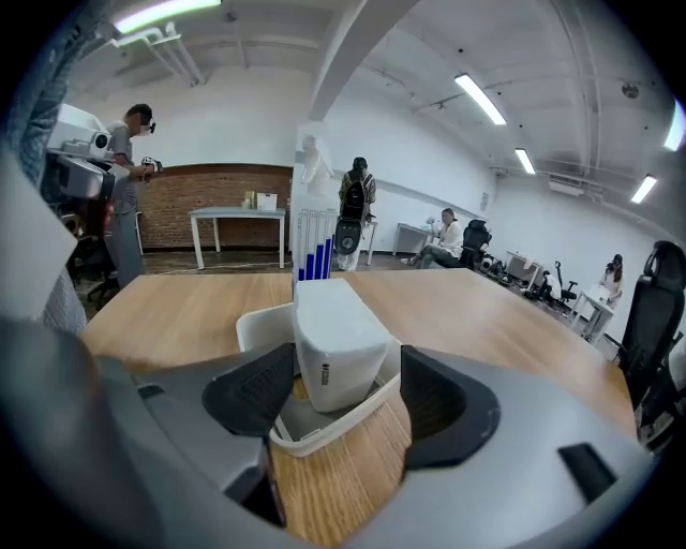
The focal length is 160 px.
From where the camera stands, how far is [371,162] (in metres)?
2.474

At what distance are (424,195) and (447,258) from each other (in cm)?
181.8

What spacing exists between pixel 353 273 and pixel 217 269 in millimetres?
2244

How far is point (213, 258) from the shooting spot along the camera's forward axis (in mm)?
2109

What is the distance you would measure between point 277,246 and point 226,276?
2588 mm

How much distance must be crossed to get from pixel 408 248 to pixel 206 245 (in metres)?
4.175

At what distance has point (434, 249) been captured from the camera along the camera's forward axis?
209.8cm

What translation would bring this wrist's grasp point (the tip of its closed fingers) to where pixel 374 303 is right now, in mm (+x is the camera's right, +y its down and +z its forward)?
(68, 14, 216)

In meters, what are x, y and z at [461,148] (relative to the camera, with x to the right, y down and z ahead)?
(2.708, -2.840, 2.720)

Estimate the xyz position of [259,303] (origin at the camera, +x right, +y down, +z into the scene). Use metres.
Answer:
(-0.152, 0.059, 0.268)

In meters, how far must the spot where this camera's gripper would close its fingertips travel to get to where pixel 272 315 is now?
0.089

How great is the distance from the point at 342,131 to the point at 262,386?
10.060ft

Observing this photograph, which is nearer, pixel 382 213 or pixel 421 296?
pixel 421 296

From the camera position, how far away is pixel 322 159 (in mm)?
161

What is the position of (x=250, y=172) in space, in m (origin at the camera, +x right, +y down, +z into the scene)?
(-1.448, -1.522, 2.057)

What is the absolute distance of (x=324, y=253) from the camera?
22.2cm

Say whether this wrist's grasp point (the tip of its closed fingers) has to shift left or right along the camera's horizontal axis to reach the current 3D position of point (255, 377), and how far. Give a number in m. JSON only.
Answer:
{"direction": "left", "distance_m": 0.033}

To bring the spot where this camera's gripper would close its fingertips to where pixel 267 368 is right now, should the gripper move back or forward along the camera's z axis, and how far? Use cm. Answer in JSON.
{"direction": "back", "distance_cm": 4.3}

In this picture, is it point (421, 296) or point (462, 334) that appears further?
point (421, 296)

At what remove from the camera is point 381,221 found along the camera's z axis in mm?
3095

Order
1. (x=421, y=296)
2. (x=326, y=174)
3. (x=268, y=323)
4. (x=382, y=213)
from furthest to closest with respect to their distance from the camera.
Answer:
(x=382, y=213)
(x=421, y=296)
(x=326, y=174)
(x=268, y=323)

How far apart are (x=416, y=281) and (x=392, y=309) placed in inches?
7.59

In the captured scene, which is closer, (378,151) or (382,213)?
(378,151)

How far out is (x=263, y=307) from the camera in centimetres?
26.1

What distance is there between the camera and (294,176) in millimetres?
2203

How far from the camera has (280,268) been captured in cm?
215.2

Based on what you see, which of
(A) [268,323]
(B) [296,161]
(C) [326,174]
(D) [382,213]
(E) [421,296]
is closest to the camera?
(A) [268,323]
